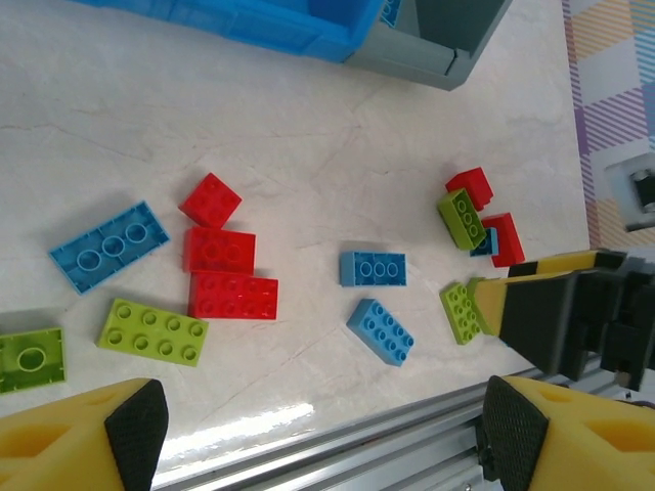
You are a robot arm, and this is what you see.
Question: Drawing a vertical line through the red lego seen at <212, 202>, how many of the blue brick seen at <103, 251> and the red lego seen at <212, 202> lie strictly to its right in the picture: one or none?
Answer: none

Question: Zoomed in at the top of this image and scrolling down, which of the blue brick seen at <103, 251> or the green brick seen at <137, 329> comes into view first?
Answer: the blue brick

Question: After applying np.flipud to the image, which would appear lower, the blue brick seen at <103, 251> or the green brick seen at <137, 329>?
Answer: the blue brick

